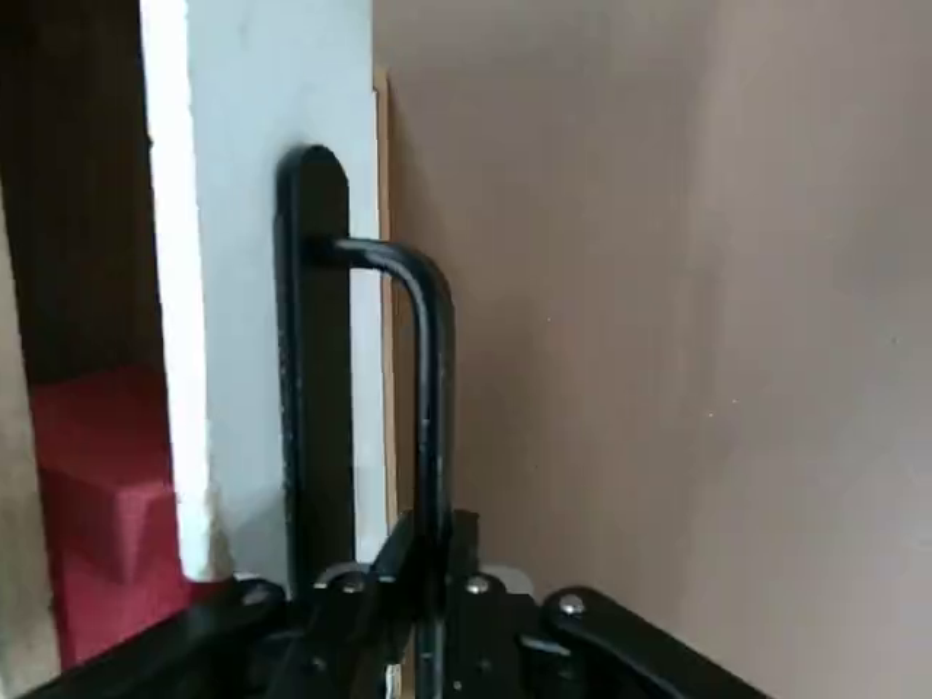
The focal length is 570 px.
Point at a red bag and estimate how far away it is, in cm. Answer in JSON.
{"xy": [99, 488], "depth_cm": 11.9}
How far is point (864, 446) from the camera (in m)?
0.26
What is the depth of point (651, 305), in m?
0.27
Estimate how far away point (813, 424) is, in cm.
26.1
